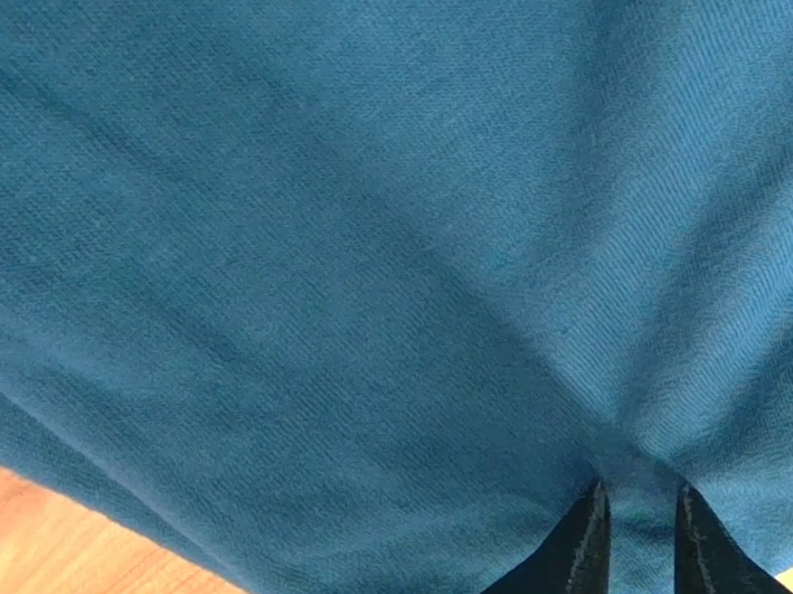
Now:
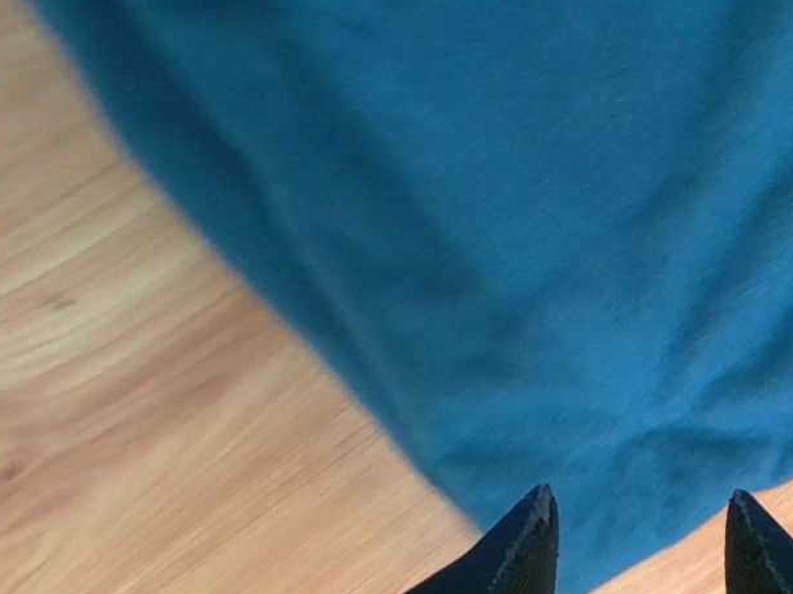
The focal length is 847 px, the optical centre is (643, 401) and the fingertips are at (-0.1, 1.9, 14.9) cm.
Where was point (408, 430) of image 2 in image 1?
[251, 588]
